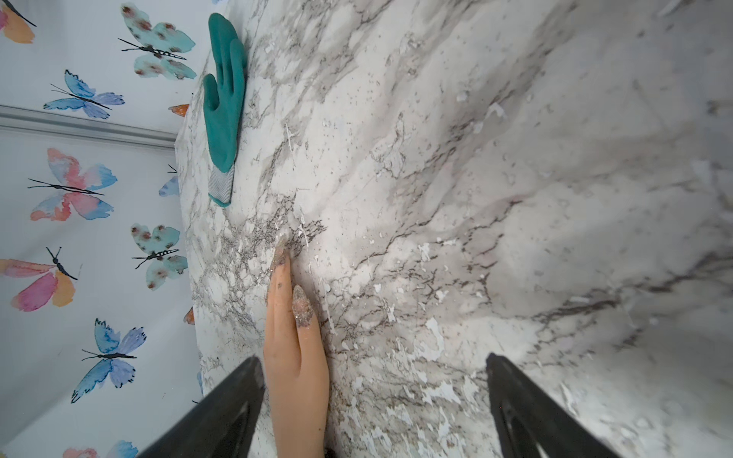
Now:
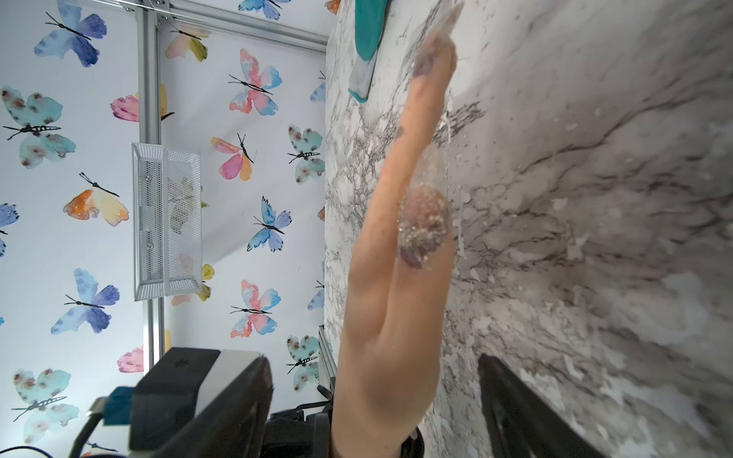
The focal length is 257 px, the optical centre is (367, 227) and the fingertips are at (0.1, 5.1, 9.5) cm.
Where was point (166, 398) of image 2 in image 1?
out of view
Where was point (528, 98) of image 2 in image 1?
[347, 222]
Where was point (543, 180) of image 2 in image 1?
[367, 274]
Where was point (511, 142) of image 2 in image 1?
[345, 249]
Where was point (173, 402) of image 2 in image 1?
out of view
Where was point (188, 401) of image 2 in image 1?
out of view
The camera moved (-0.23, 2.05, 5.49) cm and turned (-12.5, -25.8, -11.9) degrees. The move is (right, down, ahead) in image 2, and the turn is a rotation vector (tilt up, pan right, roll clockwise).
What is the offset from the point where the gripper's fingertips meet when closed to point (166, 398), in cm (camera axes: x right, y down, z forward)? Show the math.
Match in image 1: out of view, so can't triangulate
Estimated depth: about 9.6 cm
Right of the camera: about -7.6 cm
Down from the camera: about 6.0 cm
From the fingertips = (right, down, depth) - fingertips = (-7.6, 6.0, 9.6) - (0.1, 5.1, 9.5) = (-7.7, 0.9, 0.1) cm
Is that point where the fingertips would close? no
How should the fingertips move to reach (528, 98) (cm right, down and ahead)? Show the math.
Match in image 1: (347, 222)
Lens distortion: small, but non-square pixels can throw off triangulation
Estimated depth: about 13.1 cm
Right of the camera: about 8.2 cm
Down from the camera: about -6.2 cm
From the fingertips = (right, down, depth) - fingertips = (8.2, -6.2, 13.1) - (0.1, 5.1, 9.5) = (8.1, -11.3, 3.6) cm
Is that point where the fingertips would close? no
